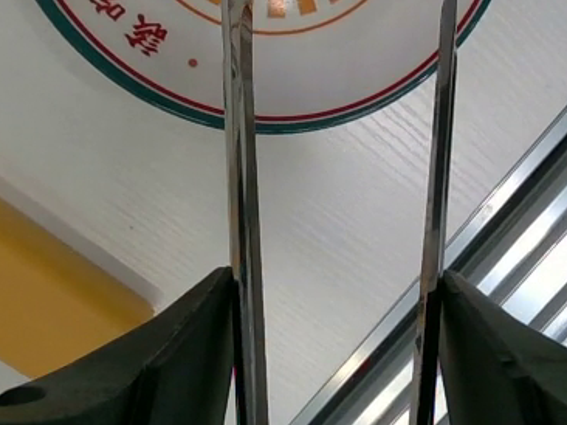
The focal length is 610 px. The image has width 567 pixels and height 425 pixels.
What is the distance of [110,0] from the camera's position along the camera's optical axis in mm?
243

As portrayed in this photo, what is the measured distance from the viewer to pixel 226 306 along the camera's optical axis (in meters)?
0.132

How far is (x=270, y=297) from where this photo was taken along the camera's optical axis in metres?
0.294

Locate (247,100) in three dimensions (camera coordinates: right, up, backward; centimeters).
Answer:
(-1.5, 4.7, -25.5)

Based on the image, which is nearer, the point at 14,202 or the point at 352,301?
the point at 14,202

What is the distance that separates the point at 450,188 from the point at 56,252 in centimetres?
17.9

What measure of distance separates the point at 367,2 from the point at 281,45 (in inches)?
1.62

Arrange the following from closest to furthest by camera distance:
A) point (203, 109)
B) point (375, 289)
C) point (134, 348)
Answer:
point (134, 348) → point (203, 109) → point (375, 289)

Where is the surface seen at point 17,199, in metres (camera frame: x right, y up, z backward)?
(-0.114, 0.006, -0.274)

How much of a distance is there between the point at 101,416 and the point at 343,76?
0.687 ft

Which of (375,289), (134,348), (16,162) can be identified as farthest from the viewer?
(375,289)

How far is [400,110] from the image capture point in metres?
0.272

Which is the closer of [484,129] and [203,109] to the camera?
[203,109]

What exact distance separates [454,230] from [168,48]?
15.5cm

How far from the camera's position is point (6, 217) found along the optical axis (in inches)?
10.43

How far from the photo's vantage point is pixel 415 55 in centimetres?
25.3

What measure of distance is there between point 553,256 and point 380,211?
0.314 feet

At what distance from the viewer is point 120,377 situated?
8.5 cm

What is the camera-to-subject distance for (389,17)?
0.253m

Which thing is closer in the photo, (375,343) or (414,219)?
(414,219)

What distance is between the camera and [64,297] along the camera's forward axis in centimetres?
26.1

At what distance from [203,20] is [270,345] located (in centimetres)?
15.5

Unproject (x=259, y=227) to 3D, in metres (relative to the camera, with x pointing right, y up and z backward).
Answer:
(-0.011, -0.007, -0.283)
